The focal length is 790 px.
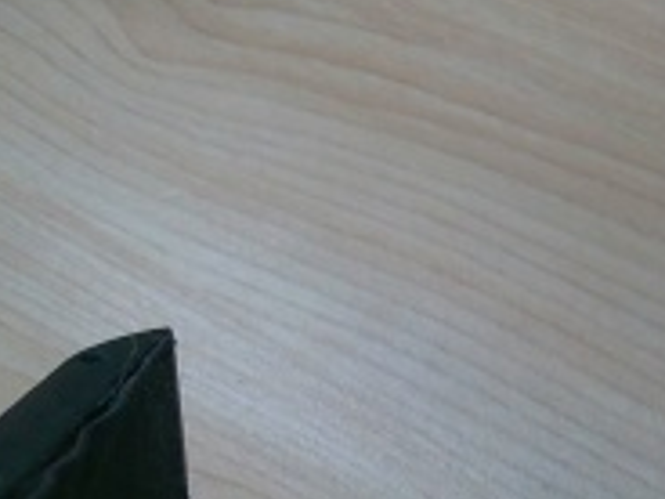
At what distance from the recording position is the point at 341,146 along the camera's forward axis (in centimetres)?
19.5

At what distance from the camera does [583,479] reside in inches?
5.65

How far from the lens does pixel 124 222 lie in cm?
19.4

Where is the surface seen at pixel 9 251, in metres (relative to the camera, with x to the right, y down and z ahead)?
(-0.075, 0.001, 0.195)

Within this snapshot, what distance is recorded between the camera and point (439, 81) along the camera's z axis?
201 millimetres

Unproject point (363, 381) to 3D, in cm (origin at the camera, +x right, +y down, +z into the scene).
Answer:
(0.7, 2.7, 16.2)

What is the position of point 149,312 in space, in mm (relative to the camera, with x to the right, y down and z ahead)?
(-40, 14, 180)

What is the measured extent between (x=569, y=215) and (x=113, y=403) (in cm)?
12.2

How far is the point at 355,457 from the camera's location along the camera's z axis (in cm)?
15.4

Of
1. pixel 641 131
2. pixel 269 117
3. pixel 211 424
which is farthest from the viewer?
pixel 269 117

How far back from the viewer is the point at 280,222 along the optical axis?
0.19 meters

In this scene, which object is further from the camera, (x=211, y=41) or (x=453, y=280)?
(x=211, y=41)

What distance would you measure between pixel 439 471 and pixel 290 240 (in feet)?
0.21

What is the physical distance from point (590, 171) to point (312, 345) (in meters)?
0.08

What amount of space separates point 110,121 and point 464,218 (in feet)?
0.31

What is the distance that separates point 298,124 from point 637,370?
101 millimetres

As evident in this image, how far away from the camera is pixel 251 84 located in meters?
0.21

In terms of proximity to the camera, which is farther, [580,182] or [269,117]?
[269,117]

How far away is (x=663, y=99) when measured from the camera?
18.7 cm

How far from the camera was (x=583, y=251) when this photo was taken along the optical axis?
169mm

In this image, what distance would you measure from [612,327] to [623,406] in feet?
0.06

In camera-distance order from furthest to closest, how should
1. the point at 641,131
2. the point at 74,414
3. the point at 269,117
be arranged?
1. the point at 269,117
2. the point at 641,131
3. the point at 74,414

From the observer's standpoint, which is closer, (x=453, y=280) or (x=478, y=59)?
(x=453, y=280)
